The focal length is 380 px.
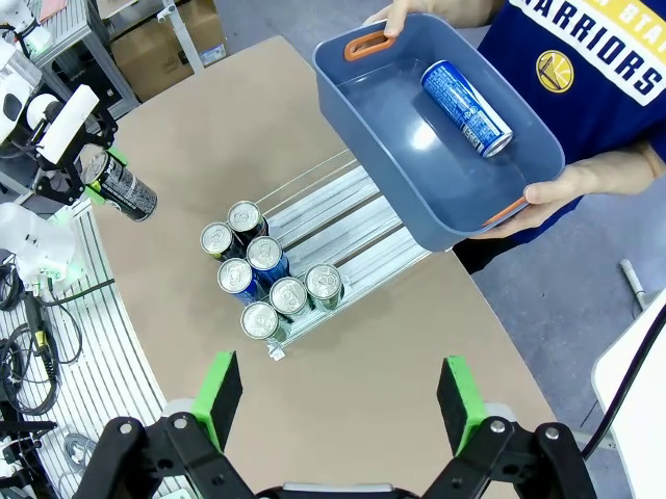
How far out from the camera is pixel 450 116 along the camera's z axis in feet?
1.520

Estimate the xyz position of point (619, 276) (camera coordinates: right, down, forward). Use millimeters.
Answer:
(1508, 82, 1552)

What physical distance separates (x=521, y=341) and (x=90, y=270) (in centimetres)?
164.1

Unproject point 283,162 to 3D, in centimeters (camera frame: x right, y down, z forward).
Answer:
(-9.5, -19.6, 73.1)

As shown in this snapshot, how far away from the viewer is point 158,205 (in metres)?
0.718

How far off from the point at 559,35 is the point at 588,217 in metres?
1.615

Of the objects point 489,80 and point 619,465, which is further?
point 619,465

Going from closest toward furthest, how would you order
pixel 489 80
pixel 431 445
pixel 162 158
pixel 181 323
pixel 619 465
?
1. pixel 489 80
2. pixel 431 445
3. pixel 181 323
4. pixel 162 158
5. pixel 619 465

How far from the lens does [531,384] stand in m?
0.601

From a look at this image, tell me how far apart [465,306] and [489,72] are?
40.2cm

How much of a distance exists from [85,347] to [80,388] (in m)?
0.105

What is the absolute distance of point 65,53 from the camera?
129.9 centimetres

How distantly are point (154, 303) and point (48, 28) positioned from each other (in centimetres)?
162.4

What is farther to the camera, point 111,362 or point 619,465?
point 619,465

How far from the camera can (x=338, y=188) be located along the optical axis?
706 mm

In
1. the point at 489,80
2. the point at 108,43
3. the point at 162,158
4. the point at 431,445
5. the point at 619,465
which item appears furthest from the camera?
the point at 108,43

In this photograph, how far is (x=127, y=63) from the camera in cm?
154.2

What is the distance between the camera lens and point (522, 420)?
584 mm

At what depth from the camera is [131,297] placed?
66.6 cm

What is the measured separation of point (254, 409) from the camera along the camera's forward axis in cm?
60.6

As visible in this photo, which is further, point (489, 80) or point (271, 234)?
point (271, 234)

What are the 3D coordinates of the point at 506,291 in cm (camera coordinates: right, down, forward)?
(78.5, 14.0, 155.5)

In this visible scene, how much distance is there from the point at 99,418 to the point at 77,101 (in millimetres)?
769
